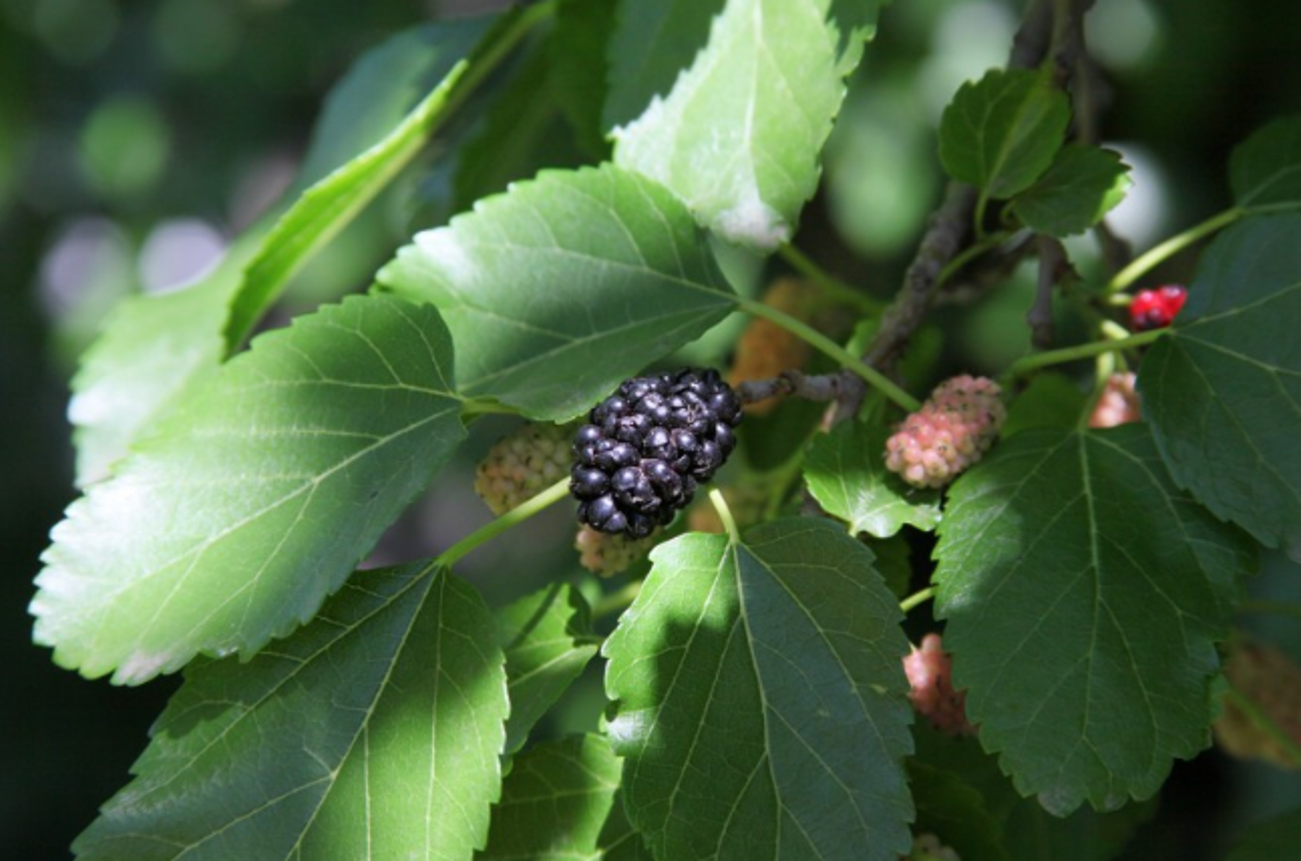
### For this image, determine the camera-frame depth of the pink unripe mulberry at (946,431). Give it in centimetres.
~23.5 cm.

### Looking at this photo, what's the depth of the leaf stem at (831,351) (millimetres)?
~246 mm.

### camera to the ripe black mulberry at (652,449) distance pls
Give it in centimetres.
~22.9 cm.

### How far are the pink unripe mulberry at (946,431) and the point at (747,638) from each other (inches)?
~1.3 in.

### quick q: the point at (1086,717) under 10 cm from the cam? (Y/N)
N.

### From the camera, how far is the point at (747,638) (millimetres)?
~226 mm.

